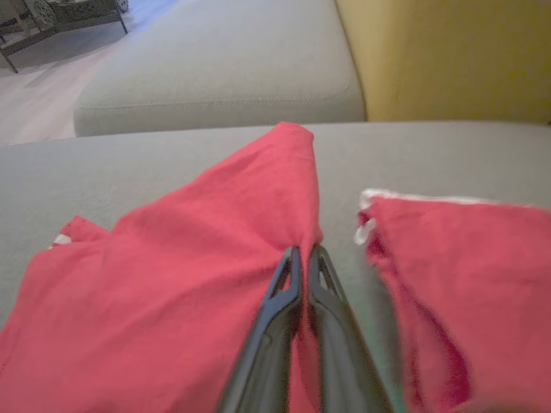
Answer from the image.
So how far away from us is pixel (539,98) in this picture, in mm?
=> about 415 mm
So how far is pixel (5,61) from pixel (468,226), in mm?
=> about 2671 mm
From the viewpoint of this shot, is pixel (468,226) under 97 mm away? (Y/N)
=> N
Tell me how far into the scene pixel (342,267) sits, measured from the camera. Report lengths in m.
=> about 0.205 m
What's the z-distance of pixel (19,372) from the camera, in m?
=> about 0.137 m
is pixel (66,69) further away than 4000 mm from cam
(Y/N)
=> N
